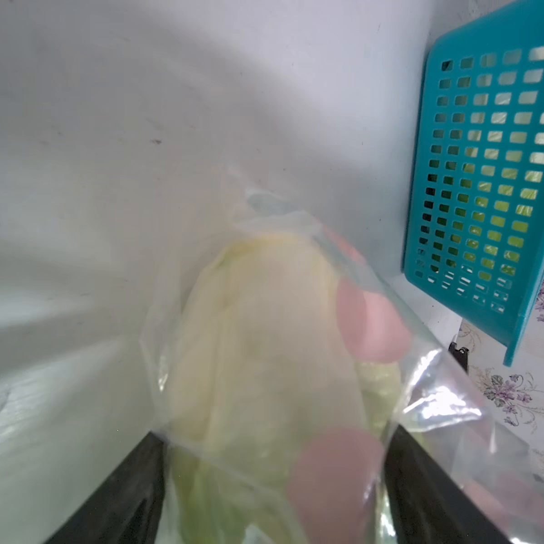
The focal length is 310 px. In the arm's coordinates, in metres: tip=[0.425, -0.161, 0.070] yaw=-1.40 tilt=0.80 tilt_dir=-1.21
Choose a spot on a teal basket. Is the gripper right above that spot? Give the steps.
Teal basket: at (517, 72)
Going straight down, the gripper lands at: (181, 356)
Gap right in the picture ≈ 0.201 m
Gap up in the picture ≈ 0.122 m
Picture right, in the arm's axes = (cos(yaw), sin(yaw)) = (cos(-1.40), sin(-1.40)) = (0.170, -0.985)
Picture up, in the arm's axes = (-sin(yaw), cos(yaw)) = (0.985, 0.170)
Move = gap right × picture right + gap up × picture up = 0.201 × (0.170, -0.985) + 0.122 × (0.985, 0.170) = (0.154, -0.177) m
New position = tip + move = (0.425, -0.161) + (0.154, -0.177) = (0.579, -0.338) m
Distance to move = √(0.154² + (-0.177)²) = 0.235 m
Lined up (within 0.02 m)? 0.235 ≥ 0.02, so no
